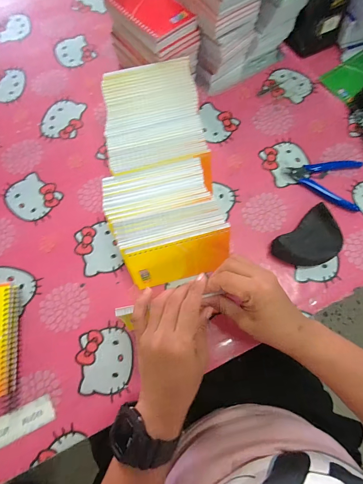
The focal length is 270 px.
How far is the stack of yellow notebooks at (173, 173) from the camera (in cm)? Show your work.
Endpoints: (126, 68), (178, 281)
Actual size ≈ 31.7 cm
Apparent size = √((178 − 126)² + (281 − 68)²) = 219 px
Depth = focal length × actual size ÷ apparent size = 270 × 31.7 ÷ 219 = 39.1 cm
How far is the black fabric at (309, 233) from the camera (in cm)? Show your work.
Endpoints: (271, 255), (328, 208)
Actual size ≈ 10.5 cm
Apparent size = √((328 − 271)² + (255 − 208)²) = 74 px
Depth = focal length × actual size ÷ apparent size = 270 × 10.5 ÷ 74 = 38.3 cm
